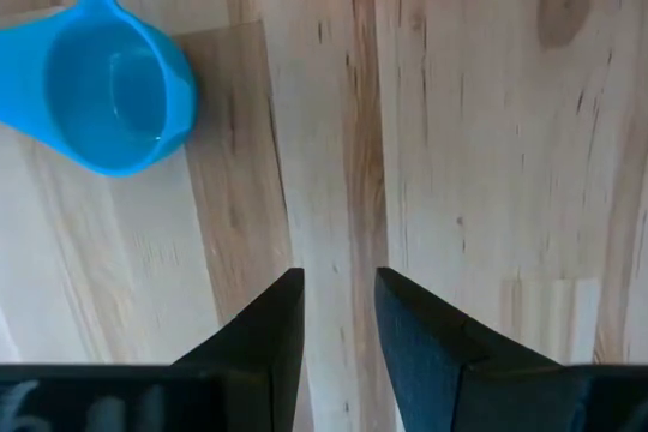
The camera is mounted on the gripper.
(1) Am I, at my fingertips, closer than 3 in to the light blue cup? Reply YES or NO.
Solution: NO
